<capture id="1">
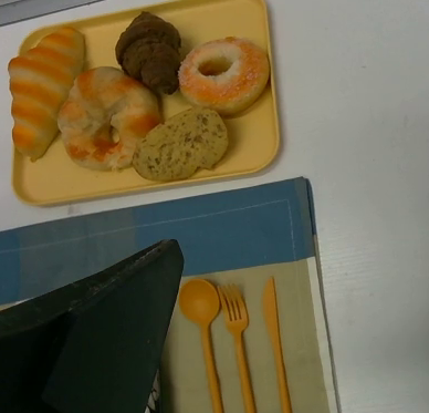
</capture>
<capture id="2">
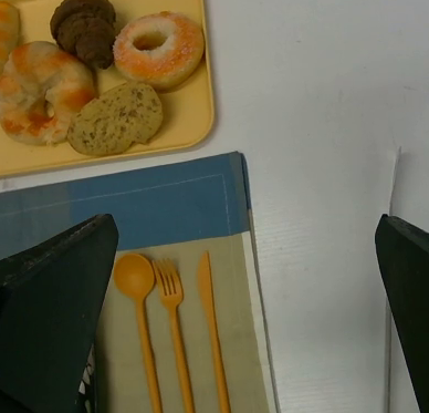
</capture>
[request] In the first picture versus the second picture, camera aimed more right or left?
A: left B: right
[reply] A
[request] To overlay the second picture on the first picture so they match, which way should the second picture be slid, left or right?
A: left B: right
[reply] B
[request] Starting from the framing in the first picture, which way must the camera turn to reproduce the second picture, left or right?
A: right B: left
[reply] A
